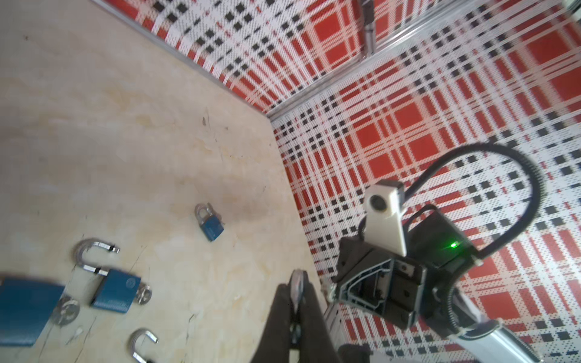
[INFO] the point at [177, 118] depth value (inches): 16.3
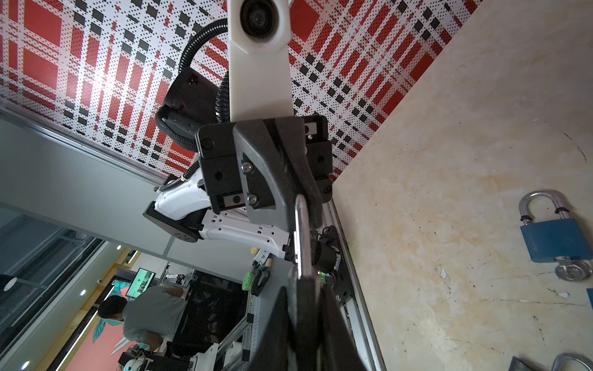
[INFO] the point at [246, 163] depth value (inches): 5.3
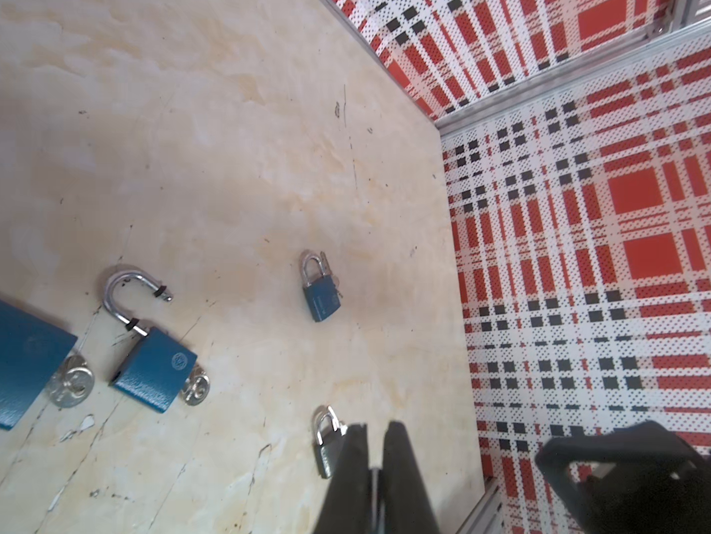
[INFO] the point at [506, 17] depth value (inches): 21.8
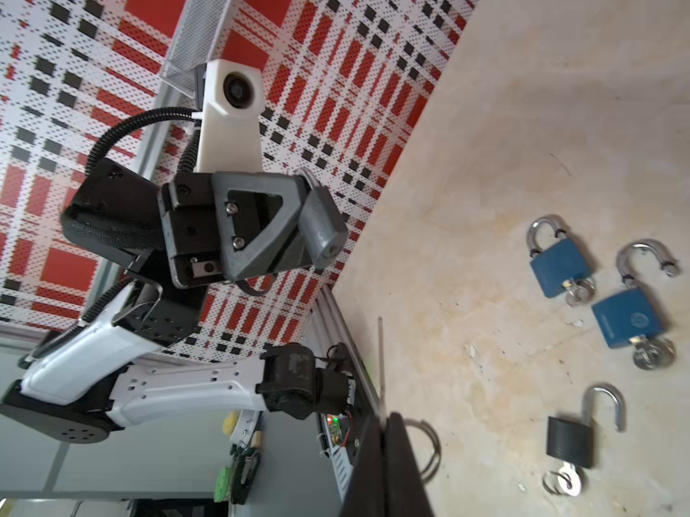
[INFO] the point at [530, 514] depth value (inches): 9.8
